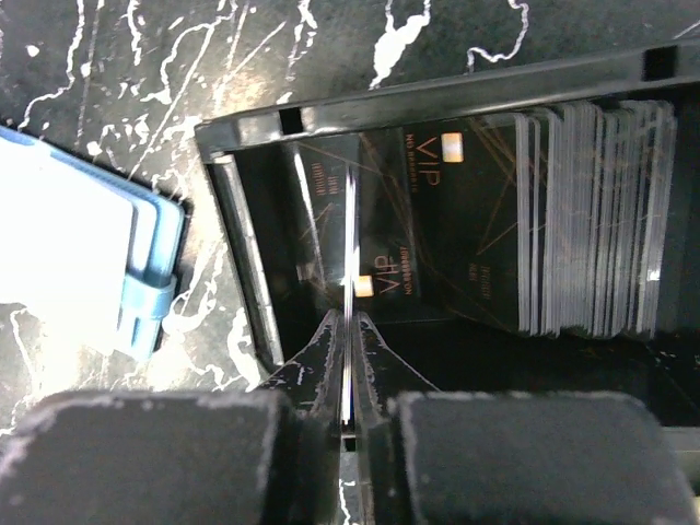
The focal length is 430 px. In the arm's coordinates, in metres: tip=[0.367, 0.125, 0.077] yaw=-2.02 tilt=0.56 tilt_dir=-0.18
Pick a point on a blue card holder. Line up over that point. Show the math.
Blue card holder: at (149, 284)
Going straight down, the gripper lands at: (370, 268)
Gap right in the image ≈ -0.113 m
Gap up in the image ≈ -0.011 m
Image right, in the arm's axes = (cos(yaw), sin(yaw)) = (cos(-2.02), sin(-2.02)) = (-0.434, -0.901)
Image up, in the arm's axes = (-sin(yaw), cos(yaw)) = (0.901, -0.434)
Move = gap right * image right + gap up * image up = -0.113 * (-0.434, -0.901) + (-0.011) * (0.901, -0.434) = (0.039, 0.107) m
New position = tip + move = (0.367, 0.125) + (0.039, 0.107) = (0.406, 0.232) m
Distance to move = sqrt(0.039^2 + 0.107^2) = 0.114 m
Lined up before the move (within 0.02 m)? 0.114 >= 0.02, so no
